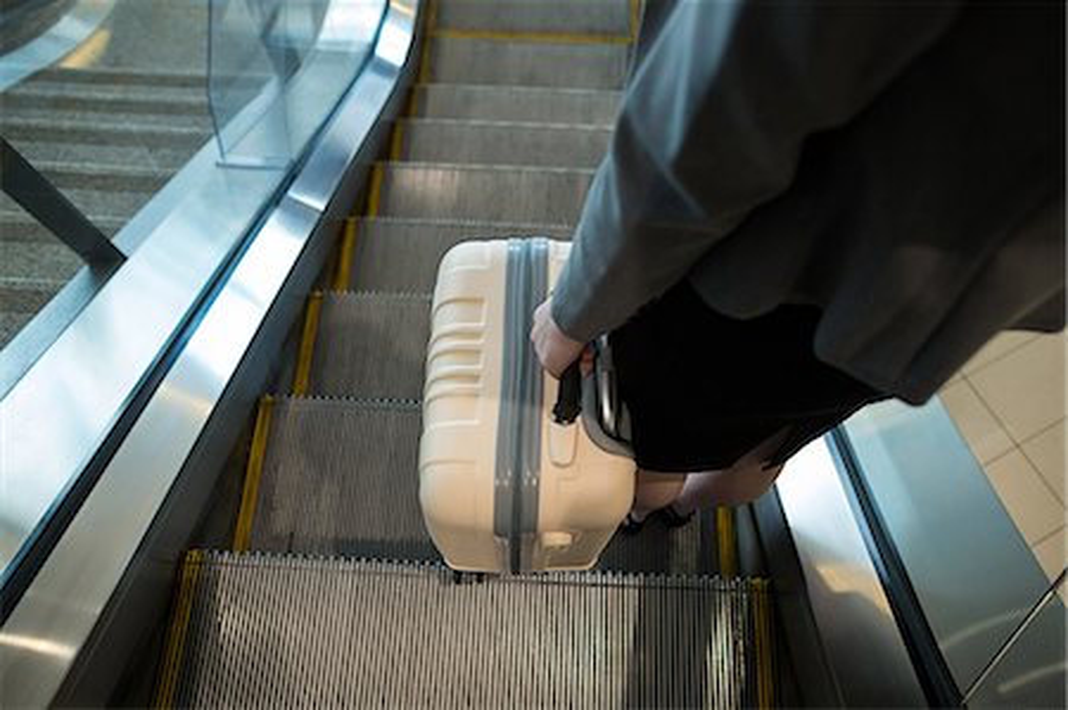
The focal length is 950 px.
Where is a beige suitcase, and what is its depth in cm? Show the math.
Position in the image: (511, 426)
Edges: (478, 243), (537, 571)
Size in pixels = √((537 - 478)² + (571 - 243)²) = 333 px
Actual size ≈ 52.9 cm
Depth = focal length · actual size / size in pixels = 950 · 52.9 / 333 = 150.9 cm
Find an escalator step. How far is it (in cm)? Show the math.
Position in the image: (482, 193)
Edges: (380, 191), (585, 195)
Size in pixels = √((585 - 380)² + (195 - 191)²) = 205 px
Actual size ≈ 70.8 cm
Depth = focal length · actual size / size in pixels = 950 · 70.8 / 205 = 328.1 cm
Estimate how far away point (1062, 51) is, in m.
0.877
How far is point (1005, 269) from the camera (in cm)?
98.2
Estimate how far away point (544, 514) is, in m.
1.503
